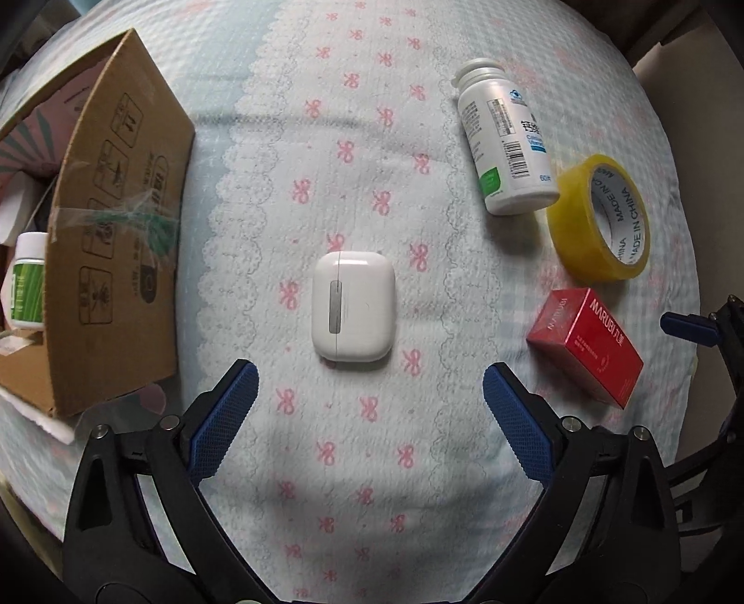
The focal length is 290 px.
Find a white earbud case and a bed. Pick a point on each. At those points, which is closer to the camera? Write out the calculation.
White earbud case: pixel (354, 311), depth: about 14.1 cm
Bed: pixel (372, 56), depth: about 16.5 cm
Comparison: 14.1 < 16.5
Closer: white earbud case
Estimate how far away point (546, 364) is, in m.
0.16
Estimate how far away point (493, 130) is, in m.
0.14
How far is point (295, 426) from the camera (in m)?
0.14
